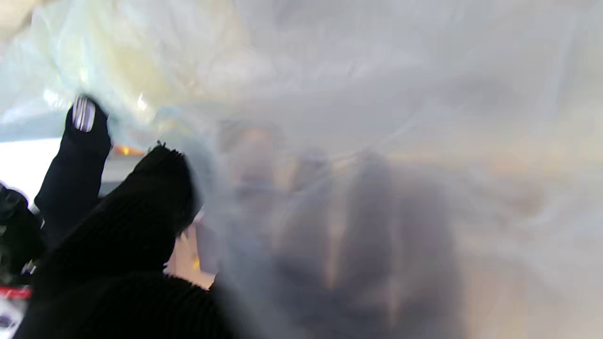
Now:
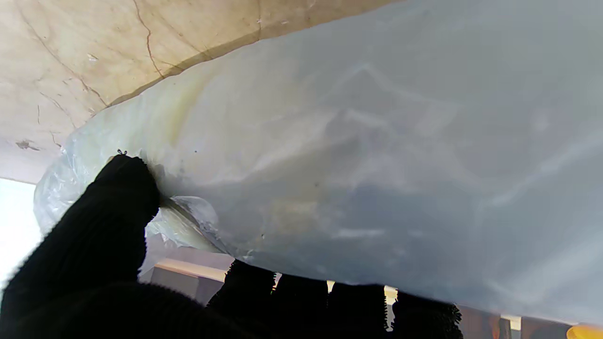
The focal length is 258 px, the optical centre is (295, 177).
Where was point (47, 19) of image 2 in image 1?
out of view
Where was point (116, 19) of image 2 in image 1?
out of view
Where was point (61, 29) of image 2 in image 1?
out of view
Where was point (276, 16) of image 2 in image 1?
out of view
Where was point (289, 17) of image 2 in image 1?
out of view
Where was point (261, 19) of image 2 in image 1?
out of view
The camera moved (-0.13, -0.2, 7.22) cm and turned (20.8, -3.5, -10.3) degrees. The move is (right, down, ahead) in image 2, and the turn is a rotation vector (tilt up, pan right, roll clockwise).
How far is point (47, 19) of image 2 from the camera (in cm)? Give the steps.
In image 1: out of view, so can't triangulate
Estimated depth ≈ 11.4 cm
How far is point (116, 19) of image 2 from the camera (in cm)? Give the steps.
In image 1: out of view, so can't triangulate
Estimated depth ≈ 11.1 cm
